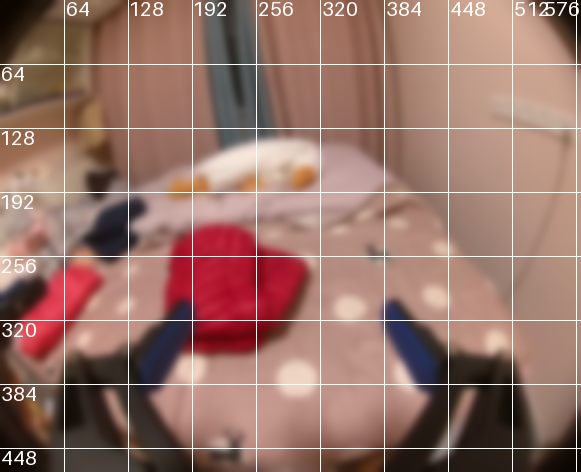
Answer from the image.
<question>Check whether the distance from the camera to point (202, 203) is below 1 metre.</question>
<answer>yep</answer>
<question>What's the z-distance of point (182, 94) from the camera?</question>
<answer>Around 1.21 metres.</answer>
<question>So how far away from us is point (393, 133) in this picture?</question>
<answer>1.39 metres.</answer>
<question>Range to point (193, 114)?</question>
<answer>It's roughly 1.30 metres from the lens.</answer>
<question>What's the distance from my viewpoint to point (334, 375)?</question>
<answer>It's 0.31 metres away.</answer>
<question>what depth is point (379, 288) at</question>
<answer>I'd estimate 0.46 metres.</answer>
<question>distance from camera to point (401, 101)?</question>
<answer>1.23 metres or so.</answer>
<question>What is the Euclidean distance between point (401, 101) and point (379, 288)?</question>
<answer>1.46 metres or so.</answer>
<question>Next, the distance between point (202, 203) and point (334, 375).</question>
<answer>~0.75 metres</answer>
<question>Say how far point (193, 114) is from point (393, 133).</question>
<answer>Roughly 1.45 metres in a straight line.</answer>
